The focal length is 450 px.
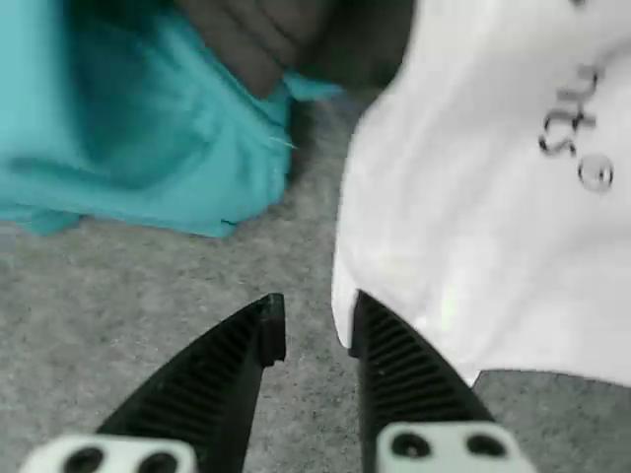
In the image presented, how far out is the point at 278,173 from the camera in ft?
0.490

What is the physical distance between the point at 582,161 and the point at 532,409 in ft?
0.364

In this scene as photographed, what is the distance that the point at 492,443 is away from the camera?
0.239 feet

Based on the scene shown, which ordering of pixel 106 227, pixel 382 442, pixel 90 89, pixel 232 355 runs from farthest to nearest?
1. pixel 106 227
2. pixel 90 89
3. pixel 232 355
4. pixel 382 442

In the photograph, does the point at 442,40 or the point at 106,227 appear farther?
the point at 106,227

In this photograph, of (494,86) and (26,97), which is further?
(494,86)

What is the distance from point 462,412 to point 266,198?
92 millimetres

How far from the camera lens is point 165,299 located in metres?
0.187

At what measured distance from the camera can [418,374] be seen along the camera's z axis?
0.304ft

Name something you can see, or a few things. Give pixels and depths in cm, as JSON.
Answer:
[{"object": "dark shirt", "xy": [267, 39], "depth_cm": 10.9}, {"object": "teal shirt", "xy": [129, 128], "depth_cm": 13.4}]

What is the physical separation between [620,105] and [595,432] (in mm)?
144

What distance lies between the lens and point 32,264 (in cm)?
18.4

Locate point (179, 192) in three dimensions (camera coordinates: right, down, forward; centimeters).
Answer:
(-4.1, -1.3, 14.7)

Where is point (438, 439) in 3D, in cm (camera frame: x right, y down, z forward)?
(2.2, 3.4, 7.3)

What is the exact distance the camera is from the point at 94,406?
0.204 metres

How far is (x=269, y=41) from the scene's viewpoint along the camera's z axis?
109 mm

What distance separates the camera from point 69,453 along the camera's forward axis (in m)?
0.069
